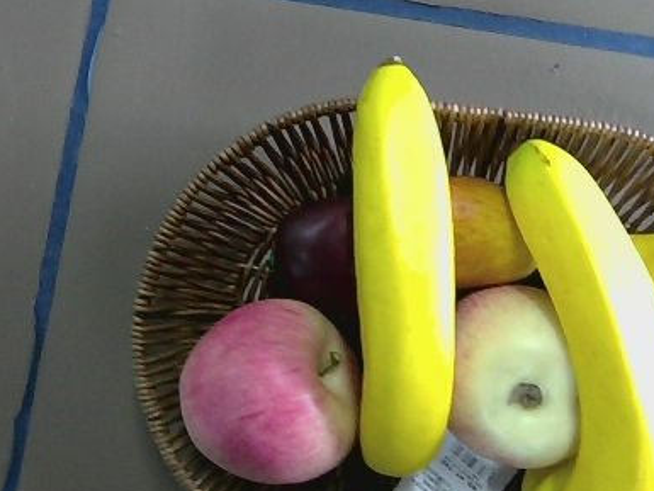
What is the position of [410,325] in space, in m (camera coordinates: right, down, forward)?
(0.032, 0.031, 0.307)

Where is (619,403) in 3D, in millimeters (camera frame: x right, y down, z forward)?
(111, 60, 304)

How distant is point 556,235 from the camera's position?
1.058 feet

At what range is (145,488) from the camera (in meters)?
0.425

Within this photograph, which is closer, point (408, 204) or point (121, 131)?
point (408, 204)

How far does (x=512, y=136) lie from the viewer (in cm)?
36.6

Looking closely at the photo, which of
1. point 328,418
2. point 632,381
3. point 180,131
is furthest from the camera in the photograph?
point 180,131

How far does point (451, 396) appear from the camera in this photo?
32.2 centimetres

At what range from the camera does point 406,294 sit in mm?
307

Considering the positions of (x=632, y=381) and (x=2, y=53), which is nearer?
(x=632, y=381)

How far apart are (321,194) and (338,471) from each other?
142 millimetres

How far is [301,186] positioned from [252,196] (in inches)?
1.01

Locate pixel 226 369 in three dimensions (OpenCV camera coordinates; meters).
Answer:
(-0.043, 0.053, 0.334)

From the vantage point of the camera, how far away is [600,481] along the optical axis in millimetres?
310

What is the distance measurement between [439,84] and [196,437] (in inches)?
8.39

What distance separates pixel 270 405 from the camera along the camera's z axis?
0.326 meters

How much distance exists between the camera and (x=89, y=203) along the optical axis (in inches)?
16.66

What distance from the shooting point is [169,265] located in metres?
0.386

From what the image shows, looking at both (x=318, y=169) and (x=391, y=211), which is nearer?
(x=391, y=211)

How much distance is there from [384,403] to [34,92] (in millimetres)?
258

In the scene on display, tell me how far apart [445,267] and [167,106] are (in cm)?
19.0

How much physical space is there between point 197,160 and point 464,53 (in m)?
0.150

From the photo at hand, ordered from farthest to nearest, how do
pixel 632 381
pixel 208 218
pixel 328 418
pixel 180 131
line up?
pixel 180 131 > pixel 208 218 > pixel 328 418 > pixel 632 381
